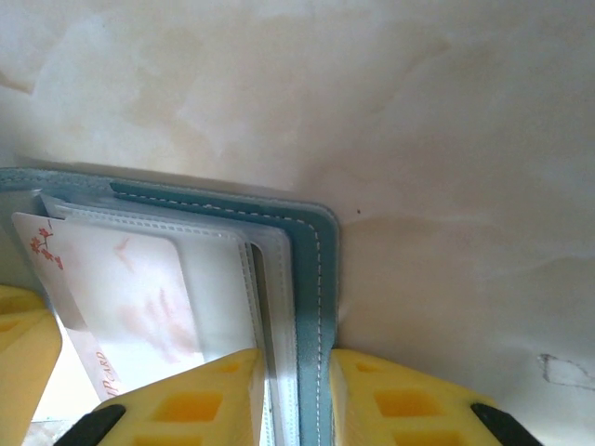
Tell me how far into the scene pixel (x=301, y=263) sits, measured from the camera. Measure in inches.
3.1 inches
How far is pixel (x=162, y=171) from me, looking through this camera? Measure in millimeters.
86 millimeters
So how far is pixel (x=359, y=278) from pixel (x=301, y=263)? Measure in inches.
0.5 inches
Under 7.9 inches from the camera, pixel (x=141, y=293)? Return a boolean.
true
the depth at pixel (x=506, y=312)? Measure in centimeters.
7.1 centimeters
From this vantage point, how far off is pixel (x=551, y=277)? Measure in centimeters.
6.4 centimeters
